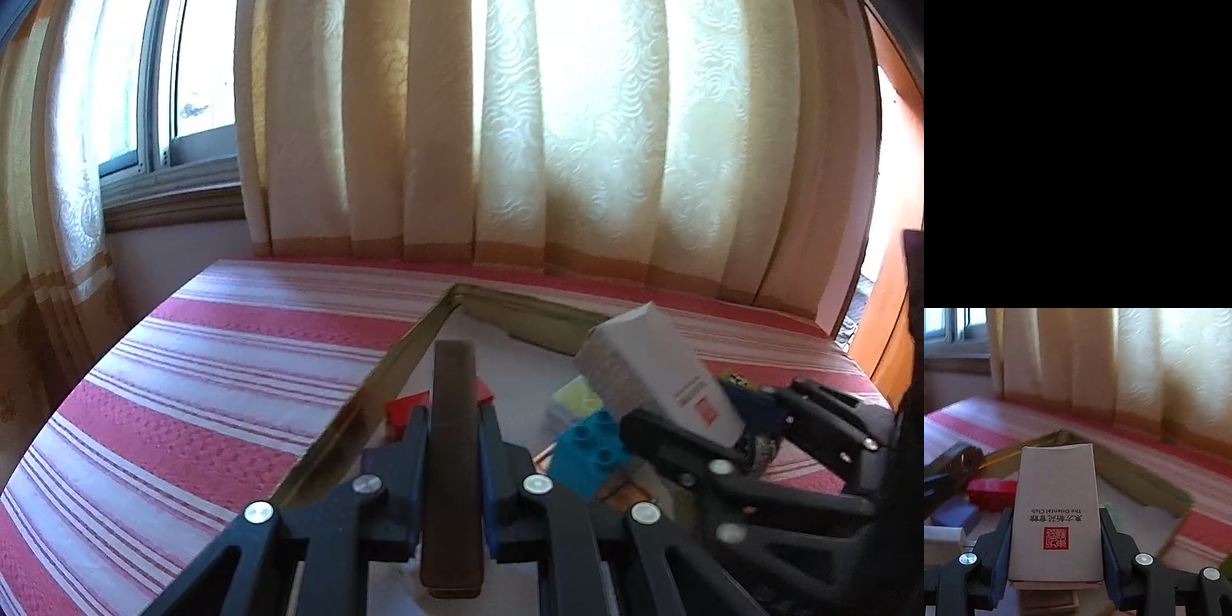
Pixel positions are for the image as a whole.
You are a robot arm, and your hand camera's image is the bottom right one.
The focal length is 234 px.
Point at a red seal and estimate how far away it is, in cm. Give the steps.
Pixel: (1056, 538)
Endpoints: (1043, 538), (1068, 538)
Span in the image = 1068 - 1043 = 25 px
Physical span ≈ 1.1 cm
Depth = focal length × physical span / span in the image = 234 × 1.1 / 25 = 10.3 cm
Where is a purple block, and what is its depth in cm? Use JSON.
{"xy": [956, 516], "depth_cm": 20.4}
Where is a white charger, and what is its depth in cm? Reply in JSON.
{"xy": [937, 540], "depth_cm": 15.7}
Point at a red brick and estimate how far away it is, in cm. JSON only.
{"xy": [990, 493], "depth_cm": 22.4}
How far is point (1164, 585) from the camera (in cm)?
6.1
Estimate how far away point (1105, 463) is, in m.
0.281
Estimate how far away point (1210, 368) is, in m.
0.294
